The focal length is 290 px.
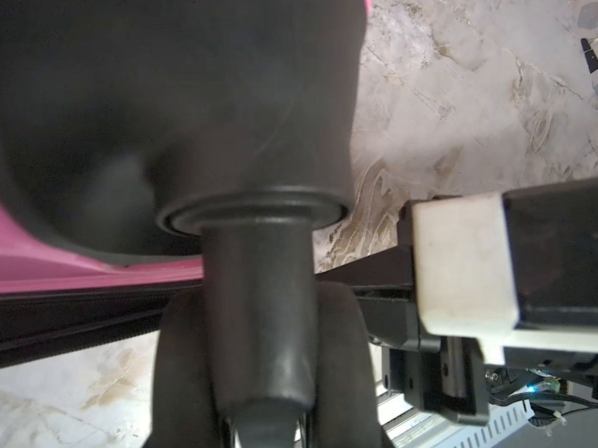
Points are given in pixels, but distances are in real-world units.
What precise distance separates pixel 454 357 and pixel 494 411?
1.092ft

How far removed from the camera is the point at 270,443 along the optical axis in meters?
0.067

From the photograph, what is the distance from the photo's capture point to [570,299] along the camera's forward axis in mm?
68

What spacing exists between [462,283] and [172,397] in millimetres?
77

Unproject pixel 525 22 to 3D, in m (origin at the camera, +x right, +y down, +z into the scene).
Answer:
(0.324, -0.273, 0.463)

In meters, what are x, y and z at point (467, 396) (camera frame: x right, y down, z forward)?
(0.077, 0.074, 0.136)

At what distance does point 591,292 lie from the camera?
0.067 meters

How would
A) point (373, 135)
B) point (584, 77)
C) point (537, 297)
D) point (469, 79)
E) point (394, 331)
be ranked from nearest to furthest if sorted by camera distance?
point (537, 297) → point (394, 331) → point (373, 135) → point (469, 79) → point (584, 77)

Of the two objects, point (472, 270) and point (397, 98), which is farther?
point (397, 98)

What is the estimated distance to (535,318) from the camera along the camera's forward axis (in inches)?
2.81

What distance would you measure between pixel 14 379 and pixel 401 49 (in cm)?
51.1

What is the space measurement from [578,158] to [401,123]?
1.022ft

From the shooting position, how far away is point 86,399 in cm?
22.2

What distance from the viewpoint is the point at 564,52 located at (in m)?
0.488

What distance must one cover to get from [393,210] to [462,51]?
0.235 meters

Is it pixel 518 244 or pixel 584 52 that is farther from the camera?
pixel 584 52

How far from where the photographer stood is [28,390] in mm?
208

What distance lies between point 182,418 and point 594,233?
9.8 centimetres

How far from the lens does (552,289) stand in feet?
0.231

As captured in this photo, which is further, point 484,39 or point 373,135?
point 484,39

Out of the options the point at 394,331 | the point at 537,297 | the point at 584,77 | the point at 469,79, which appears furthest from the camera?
the point at 584,77

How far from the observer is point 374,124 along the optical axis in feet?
1.163

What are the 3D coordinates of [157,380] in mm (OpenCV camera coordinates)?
(-31, 32, 59)
